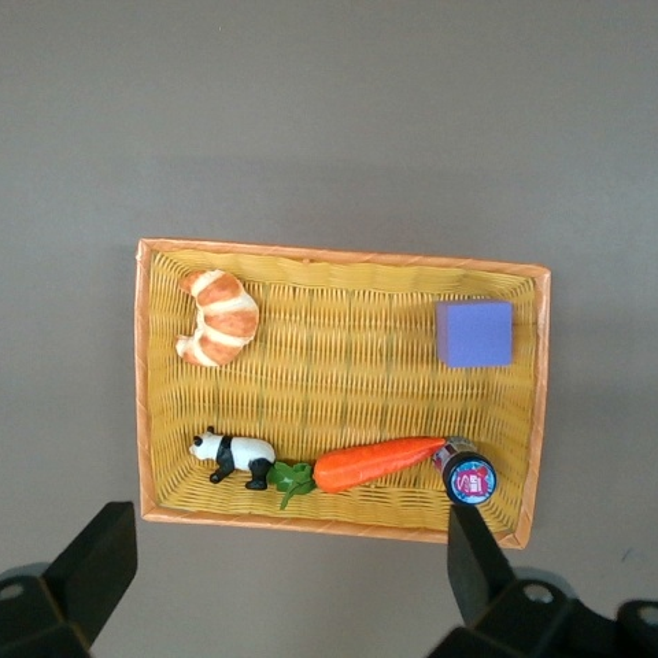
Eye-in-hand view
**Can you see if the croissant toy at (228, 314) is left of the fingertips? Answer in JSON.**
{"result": true}

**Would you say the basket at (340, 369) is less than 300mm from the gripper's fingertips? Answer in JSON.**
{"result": false}

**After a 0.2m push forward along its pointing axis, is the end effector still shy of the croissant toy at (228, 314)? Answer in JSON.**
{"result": true}

